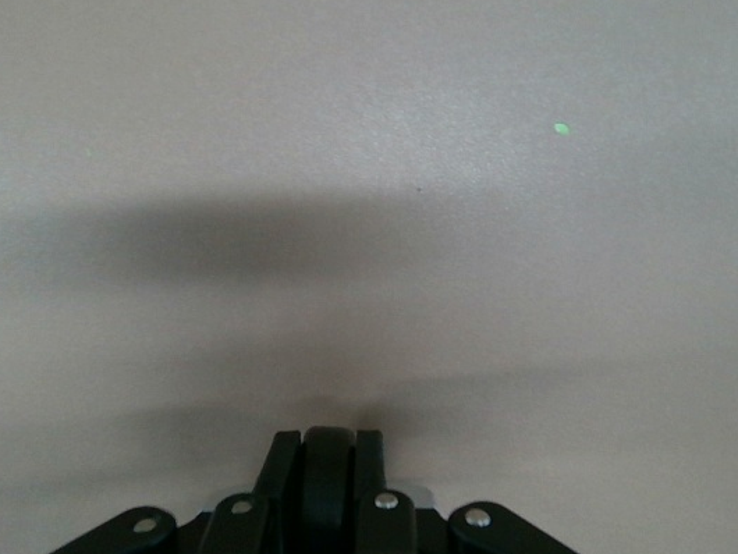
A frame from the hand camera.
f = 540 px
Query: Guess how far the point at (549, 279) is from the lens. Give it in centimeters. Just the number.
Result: 19.0
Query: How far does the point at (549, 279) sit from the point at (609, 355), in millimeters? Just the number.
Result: 36
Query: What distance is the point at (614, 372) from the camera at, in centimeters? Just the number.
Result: 19.6
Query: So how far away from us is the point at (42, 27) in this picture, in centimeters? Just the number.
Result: 17.4
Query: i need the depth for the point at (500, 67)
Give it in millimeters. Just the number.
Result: 179
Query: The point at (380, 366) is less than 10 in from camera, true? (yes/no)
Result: yes
